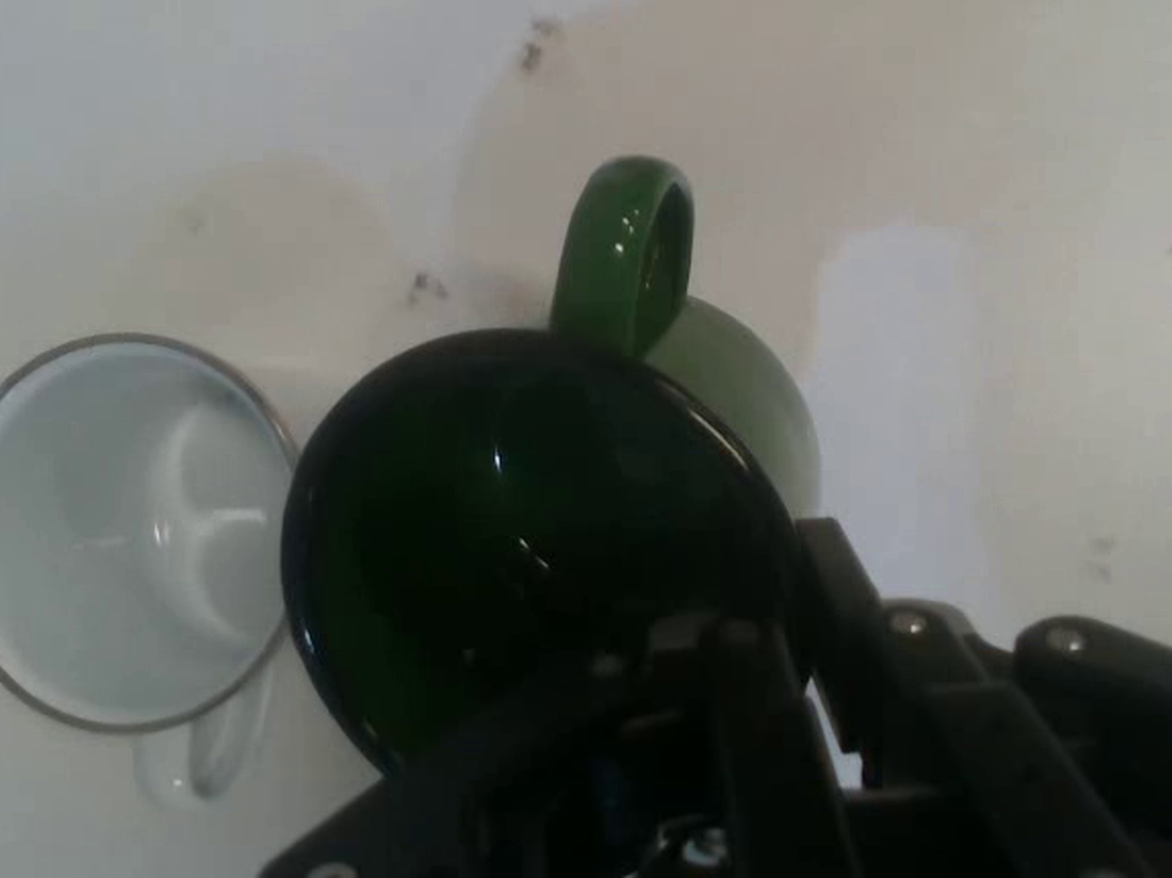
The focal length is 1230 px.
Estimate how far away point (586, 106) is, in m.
0.328
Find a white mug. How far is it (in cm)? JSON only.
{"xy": [119, 534], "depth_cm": 33.9}
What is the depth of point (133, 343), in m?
0.271
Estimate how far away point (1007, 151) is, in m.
0.308
